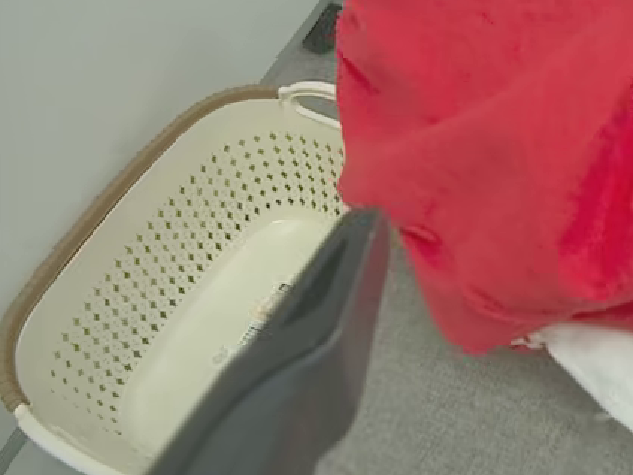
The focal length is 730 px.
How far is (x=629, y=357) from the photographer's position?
0.193m

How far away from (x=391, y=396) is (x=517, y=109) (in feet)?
0.383

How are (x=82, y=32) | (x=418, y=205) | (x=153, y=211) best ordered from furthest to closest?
(x=153, y=211) > (x=82, y=32) > (x=418, y=205)

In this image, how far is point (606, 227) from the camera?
0.169m

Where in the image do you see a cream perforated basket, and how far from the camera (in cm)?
(151, 272), 63.1 cm

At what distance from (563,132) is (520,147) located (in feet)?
0.040

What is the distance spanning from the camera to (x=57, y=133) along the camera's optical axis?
1.806ft

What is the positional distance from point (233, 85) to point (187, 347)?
235mm

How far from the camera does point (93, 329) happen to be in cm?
59.6

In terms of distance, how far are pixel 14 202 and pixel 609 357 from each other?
0.445 metres

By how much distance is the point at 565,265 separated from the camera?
170 millimetres

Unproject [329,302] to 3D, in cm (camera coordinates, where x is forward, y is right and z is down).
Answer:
(8.9, 0.2, 0.8)

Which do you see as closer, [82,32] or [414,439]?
[414,439]

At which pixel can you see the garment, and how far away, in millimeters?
(599, 48), 168 millimeters

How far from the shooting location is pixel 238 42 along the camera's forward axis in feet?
2.239

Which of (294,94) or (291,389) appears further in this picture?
(294,94)

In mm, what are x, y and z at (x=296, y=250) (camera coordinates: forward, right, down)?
(682, -15, 11)

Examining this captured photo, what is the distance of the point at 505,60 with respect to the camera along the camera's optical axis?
202 mm

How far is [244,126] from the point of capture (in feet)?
2.153
